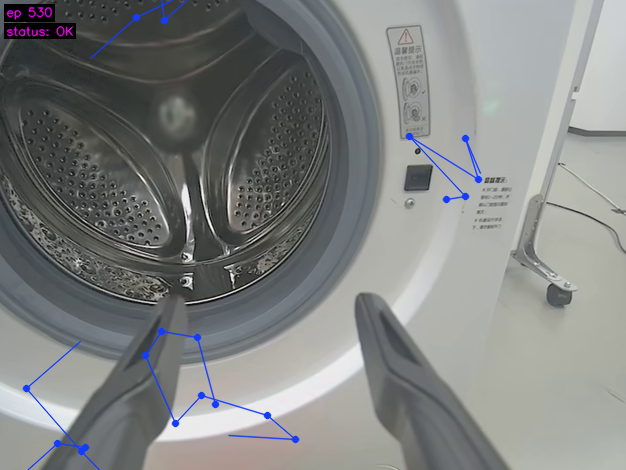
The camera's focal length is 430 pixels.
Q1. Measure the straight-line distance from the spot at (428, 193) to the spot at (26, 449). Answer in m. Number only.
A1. 0.411

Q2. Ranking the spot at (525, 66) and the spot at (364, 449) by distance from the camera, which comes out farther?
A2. spot at (364, 449)

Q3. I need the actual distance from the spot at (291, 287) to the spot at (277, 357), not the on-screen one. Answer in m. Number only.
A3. 0.067

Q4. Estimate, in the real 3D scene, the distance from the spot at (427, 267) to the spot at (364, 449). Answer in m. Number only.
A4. 0.230

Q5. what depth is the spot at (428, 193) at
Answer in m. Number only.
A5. 0.358

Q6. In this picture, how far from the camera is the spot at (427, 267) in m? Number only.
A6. 0.379

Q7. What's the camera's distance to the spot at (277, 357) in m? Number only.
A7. 0.386

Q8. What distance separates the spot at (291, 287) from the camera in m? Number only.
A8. 0.377

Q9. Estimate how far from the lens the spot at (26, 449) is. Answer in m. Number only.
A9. 0.341

